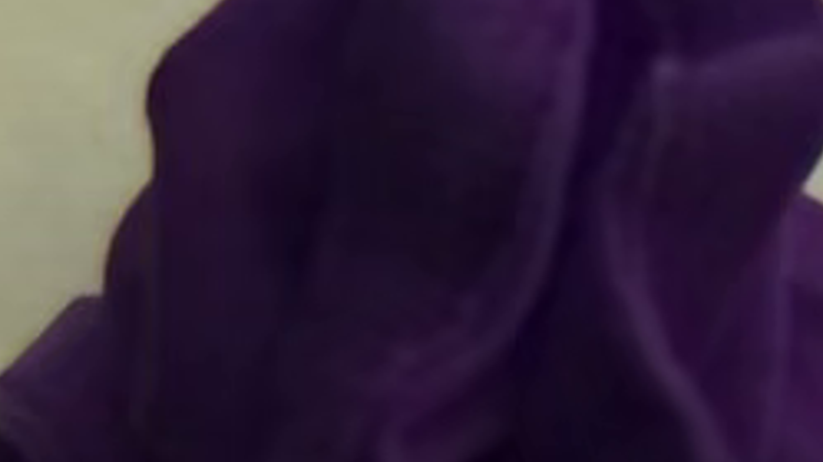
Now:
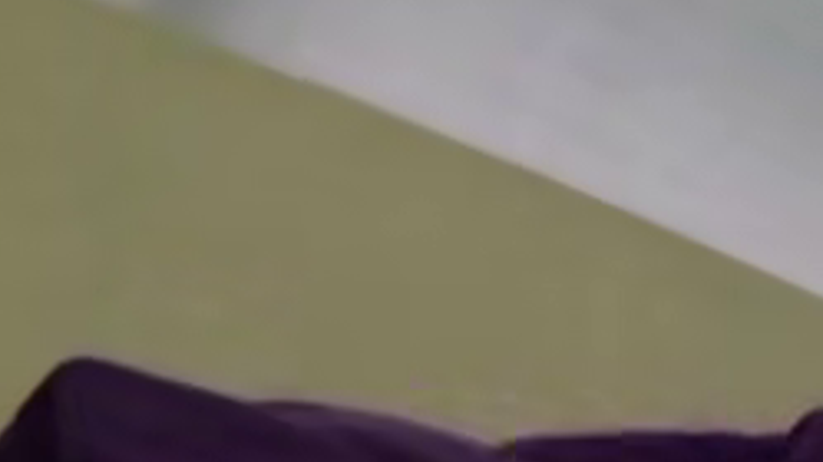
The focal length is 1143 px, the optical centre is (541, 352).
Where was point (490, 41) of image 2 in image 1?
out of view
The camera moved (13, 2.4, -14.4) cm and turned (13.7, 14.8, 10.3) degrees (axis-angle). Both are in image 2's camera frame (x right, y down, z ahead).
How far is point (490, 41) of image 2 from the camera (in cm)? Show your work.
Same point in image 1: out of view, so can't triangulate
Estimated depth ≈ 58.8 cm
